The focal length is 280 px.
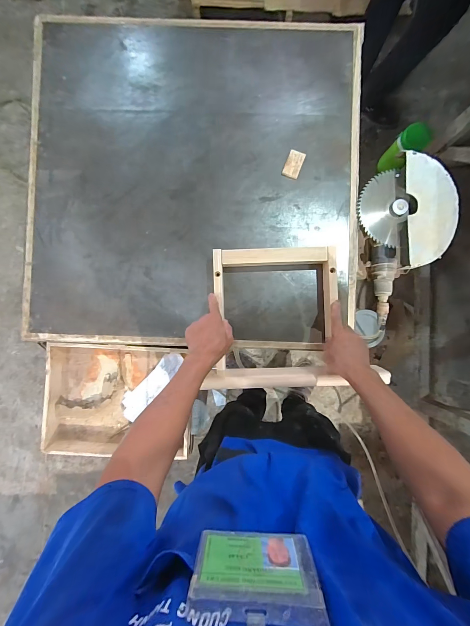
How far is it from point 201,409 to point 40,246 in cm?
59.7

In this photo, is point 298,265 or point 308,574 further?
point 298,265

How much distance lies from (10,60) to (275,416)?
7.671ft

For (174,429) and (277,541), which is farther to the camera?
(174,429)

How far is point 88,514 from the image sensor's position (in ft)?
0.925

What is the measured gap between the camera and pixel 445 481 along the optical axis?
0.343m

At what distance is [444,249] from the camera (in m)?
0.669

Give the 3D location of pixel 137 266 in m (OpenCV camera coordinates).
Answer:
(-0.246, -0.116, 0.692)

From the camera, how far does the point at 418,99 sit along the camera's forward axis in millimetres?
1464

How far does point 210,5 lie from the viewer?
1.301 metres

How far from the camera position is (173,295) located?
0.691 m

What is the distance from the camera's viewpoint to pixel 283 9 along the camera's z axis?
1.294 m

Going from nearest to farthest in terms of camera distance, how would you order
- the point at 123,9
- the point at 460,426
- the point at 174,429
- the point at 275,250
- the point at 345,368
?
1. the point at 174,429
2. the point at 345,368
3. the point at 275,250
4. the point at 460,426
5. the point at 123,9

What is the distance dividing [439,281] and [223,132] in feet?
4.400

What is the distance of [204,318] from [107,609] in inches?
17.01

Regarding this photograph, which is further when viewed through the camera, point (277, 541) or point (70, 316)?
point (70, 316)

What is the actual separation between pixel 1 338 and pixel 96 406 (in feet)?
3.106

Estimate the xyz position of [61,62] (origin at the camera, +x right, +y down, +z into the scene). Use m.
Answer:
(-0.444, -0.641, 0.705)

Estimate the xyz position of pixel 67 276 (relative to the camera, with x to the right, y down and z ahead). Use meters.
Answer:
(-0.418, -0.091, 0.686)

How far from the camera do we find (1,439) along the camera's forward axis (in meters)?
1.344

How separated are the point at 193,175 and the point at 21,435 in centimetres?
150.8

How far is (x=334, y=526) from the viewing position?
313 millimetres

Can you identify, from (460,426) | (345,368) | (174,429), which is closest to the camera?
(174,429)
